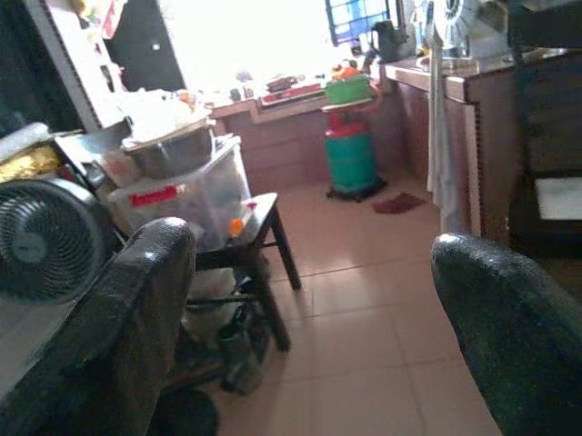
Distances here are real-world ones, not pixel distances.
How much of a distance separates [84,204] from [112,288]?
0.709 metres

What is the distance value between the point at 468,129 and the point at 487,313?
1.193 m

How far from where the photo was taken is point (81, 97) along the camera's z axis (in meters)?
1.141

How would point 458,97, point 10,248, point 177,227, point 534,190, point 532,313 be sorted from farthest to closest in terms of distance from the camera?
point 458,97
point 534,190
point 10,248
point 177,227
point 532,313

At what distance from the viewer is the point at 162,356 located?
0.252 ft

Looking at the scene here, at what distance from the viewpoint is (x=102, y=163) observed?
3.413 feet

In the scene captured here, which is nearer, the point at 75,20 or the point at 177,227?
the point at 177,227

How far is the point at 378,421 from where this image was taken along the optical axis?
0.888m

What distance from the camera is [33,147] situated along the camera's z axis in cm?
94.3

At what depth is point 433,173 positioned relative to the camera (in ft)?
4.499

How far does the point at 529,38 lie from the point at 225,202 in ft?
3.003

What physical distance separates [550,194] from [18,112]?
138.3 centimetres

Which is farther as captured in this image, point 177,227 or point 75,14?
point 75,14

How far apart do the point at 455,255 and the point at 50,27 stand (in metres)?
1.343

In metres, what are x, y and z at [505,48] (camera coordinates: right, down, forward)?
(0.580, -0.458, 1.006)

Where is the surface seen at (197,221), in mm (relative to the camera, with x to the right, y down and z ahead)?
(-258, 14, 1001)

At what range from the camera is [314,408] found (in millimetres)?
958

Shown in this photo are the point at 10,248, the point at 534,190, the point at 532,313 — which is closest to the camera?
the point at 532,313

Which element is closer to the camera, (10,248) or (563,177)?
(10,248)

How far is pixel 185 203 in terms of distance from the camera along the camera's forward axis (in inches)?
38.54

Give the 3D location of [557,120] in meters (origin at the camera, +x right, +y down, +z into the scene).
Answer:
(0.677, -0.245, 0.939)

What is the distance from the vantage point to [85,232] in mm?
682

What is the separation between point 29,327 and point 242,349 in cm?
51.0
